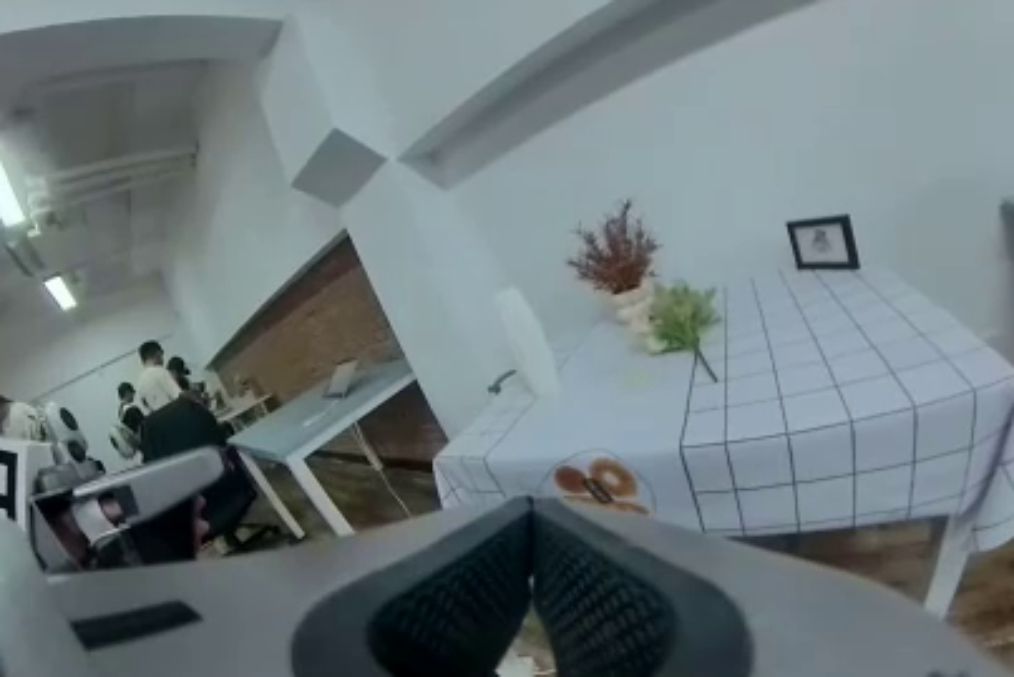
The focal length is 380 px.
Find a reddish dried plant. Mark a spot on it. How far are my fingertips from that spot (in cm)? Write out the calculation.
Where the fingertips would meet: pixel (515, 487), depth ≈ 10.7 cm
Reddish dried plant: pixel (615, 252), depth ≈ 86.2 cm
Ahead = object depth − fingertip depth = 86.2 − 10.7 = 75.5 cm
Right of the fingertips ≈ 18.3 cm
Down from the fingertips ≈ -18.5 cm
Straight-line distance = √(ahead² + right² + down²) = √(75.5² + 18.3² + (-18.5)²) = 79.9 cm
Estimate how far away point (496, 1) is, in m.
0.840
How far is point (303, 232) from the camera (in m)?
1.777
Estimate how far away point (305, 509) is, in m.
2.333
